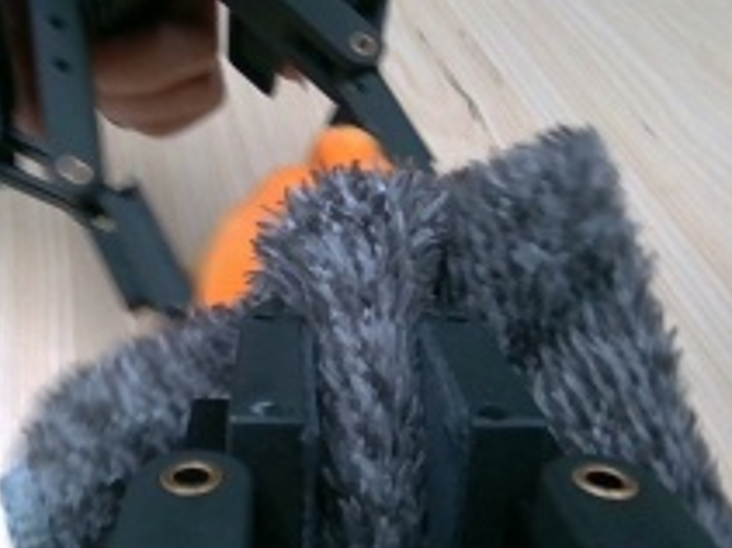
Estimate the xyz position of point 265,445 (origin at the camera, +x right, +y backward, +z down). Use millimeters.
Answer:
(-10, -71, 16)

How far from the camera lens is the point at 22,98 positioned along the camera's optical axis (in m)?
0.167

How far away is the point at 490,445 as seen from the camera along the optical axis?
0.241 ft

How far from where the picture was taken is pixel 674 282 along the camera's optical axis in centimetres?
32.2

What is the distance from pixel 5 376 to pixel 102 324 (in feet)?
0.130

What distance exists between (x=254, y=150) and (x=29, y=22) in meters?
0.193

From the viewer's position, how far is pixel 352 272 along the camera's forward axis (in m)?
0.091

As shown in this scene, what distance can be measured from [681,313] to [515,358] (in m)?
0.230

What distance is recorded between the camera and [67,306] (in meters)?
0.280

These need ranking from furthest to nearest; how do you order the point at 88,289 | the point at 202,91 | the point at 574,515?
the point at 88,289 → the point at 202,91 → the point at 574,515

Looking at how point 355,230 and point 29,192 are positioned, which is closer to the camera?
point 355,230

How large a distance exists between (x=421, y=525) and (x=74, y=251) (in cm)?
25.4

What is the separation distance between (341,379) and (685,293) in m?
0.265

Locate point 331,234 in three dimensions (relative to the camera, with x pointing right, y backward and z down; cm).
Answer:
(-0.4, -9.2, -0.5)

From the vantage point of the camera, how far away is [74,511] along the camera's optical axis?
0.082 metres

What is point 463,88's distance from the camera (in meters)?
0.411

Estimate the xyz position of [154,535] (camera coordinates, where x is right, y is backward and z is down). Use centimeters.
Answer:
(-1.7, -5.9, 2.1)

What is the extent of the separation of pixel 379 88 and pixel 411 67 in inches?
10.35

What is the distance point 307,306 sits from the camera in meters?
0.091

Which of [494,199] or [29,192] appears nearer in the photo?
[494,199]

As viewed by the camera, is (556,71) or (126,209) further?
(556,71)

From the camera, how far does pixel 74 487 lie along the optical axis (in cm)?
8.2

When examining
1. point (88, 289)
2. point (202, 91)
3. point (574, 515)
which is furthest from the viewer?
point (88, 289)
